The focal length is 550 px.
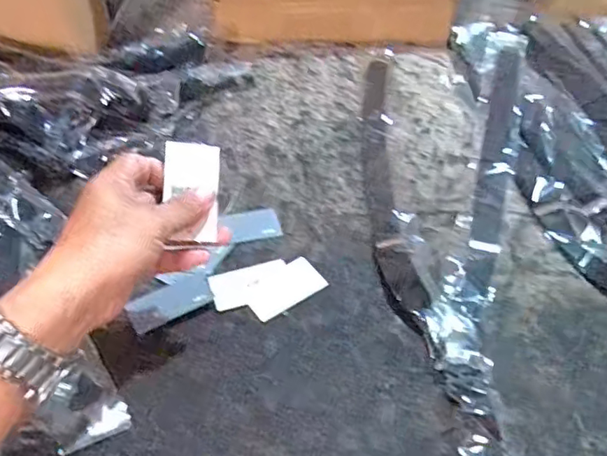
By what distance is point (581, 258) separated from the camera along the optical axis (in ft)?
1.708

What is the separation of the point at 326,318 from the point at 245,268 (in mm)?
91

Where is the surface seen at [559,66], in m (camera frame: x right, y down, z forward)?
(0.318, -0.201, 0.680)

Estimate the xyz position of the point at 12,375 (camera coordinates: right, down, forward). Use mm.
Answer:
(-154, 78, 290)

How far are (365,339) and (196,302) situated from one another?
0.149m

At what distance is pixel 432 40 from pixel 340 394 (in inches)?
22.19

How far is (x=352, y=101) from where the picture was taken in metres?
0.700

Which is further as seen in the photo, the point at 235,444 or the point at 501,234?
the point at 501,234

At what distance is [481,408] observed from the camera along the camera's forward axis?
410mm

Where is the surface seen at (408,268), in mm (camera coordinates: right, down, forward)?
(96, 37, 499)

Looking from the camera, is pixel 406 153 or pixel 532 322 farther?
pixel 406 153

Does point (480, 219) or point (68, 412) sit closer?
point (68, 412)

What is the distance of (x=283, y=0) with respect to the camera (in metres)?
0.767

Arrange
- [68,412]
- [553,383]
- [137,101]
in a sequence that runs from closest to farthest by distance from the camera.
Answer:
[68,412] → [553,383] → [137,101]

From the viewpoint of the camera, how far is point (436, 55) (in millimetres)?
774

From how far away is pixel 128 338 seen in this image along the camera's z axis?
444 millimetres

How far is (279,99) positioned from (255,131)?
0.240 feet

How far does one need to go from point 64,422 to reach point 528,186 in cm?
48.8

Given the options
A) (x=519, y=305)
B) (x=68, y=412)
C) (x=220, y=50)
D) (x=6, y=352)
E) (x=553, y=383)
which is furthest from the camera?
(x=220, y=50)

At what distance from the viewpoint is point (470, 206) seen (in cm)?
57.4

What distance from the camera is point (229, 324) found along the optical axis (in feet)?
1.532

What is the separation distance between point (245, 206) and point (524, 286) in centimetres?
28.1

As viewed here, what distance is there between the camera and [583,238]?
0.535 m
